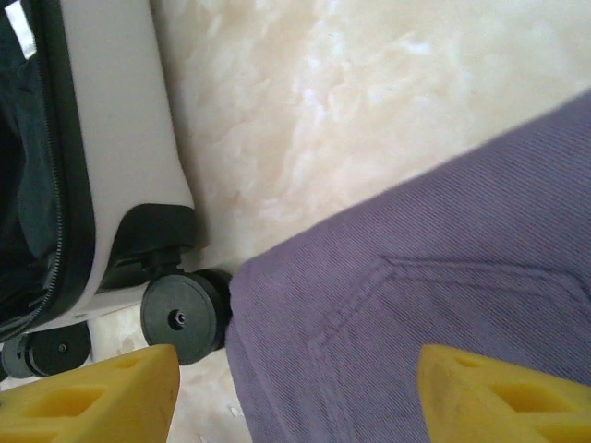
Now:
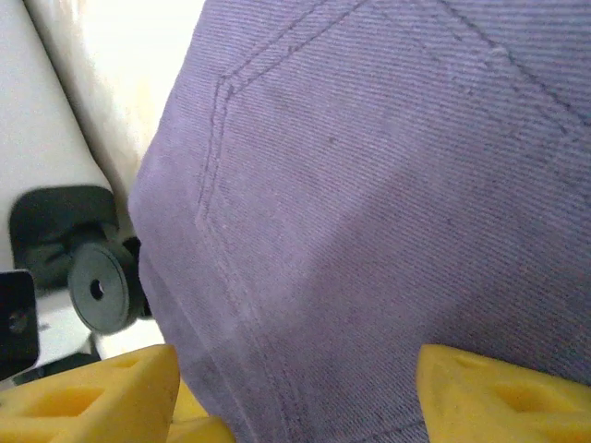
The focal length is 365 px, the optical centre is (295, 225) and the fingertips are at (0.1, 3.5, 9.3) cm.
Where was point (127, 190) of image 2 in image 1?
[213, 220]
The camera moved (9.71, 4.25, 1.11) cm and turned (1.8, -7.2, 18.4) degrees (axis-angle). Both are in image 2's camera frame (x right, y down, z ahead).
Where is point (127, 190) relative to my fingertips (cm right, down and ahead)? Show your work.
In image 1: (213, 220)
Lens distortion: small
With the camera's turn undone = (213, 220) rotated by (-1.8, 7.2, -18.4) degrees = (264, 250)
Shift in x = 264 - 127 = 137 px
Pixels from centre = 264 - 295 = -31 px
Depth = (focal length * move right - pixels from centre * move ahead) / shift = (365 * 9.71 - (-31) * 1.11) / 137 = (3544.15 - (-34.41)) / 137 = 3578.56 / 137 = 26.1 cm
Right of the camera = (x - centre x) * depth / focal length = (127 - 295) * 26.1 / 365 = -12.0 cm
Down from the camera = (y - centre y) * depth / focal length = (190 - 225) * 26.1 / 365 = -2.5 cm
Offset = (right, down, depth) - fingertips = (-12.0, -2.5, 26.1) - (0.1, 3.5, 9.3) = (-12.1, -6.0, 16.8) cm
Would the fingertips close on that exact spot? no
